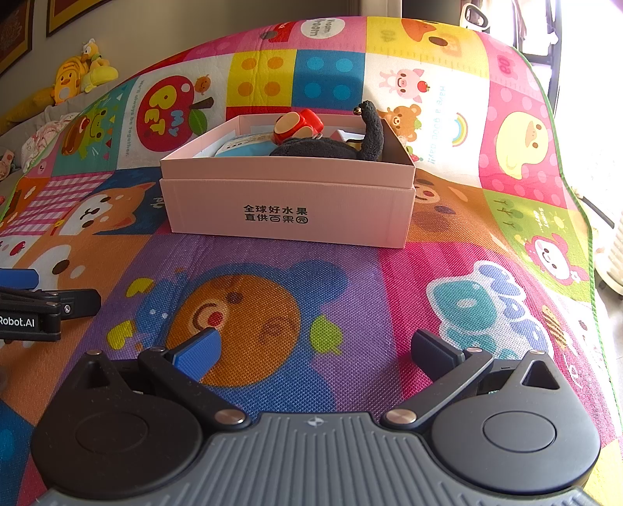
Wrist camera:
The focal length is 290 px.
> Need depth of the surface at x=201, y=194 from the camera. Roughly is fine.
0.21 m
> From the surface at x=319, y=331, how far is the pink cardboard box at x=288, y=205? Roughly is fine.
0.10 m
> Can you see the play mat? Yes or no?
Yes
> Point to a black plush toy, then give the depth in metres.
x=330, y=146, 0.21 m
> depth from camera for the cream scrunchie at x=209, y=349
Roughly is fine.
Can't see any cream scrunchie
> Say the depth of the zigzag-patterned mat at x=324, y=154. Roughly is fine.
No zigzag-patterned mat visible
